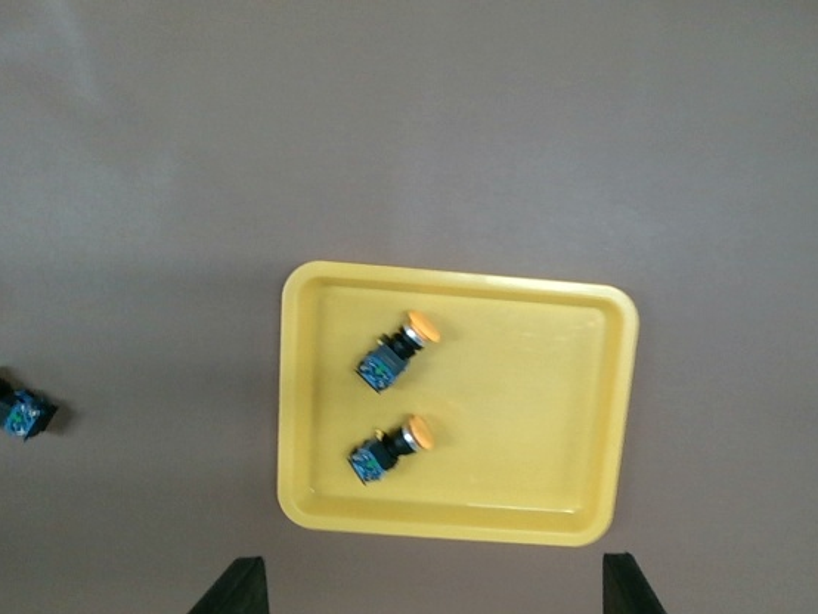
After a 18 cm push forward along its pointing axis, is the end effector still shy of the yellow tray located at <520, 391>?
yes
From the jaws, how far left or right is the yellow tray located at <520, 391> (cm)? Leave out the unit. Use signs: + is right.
+6.2
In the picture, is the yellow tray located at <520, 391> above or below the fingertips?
above
